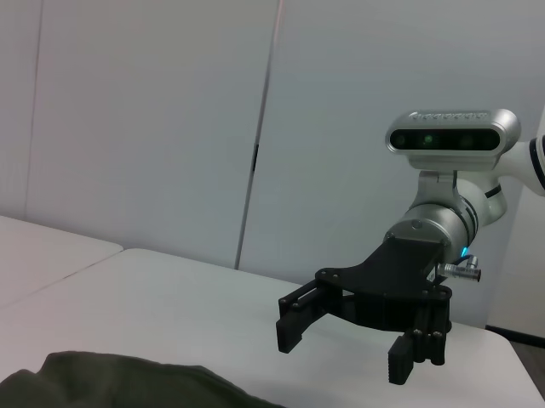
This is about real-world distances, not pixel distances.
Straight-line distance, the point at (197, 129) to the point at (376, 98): 10.5 inches.
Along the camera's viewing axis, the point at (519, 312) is 83.7 inches out.
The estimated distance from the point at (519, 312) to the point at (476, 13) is 69.8 inches.
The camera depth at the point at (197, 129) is 30.9 inches.
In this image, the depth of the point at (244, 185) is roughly 30.8 inches.
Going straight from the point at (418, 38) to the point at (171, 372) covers 20.7 inches.
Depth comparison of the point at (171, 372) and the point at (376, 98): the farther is the point at (376, 98).
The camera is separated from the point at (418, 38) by 27.3 inches.
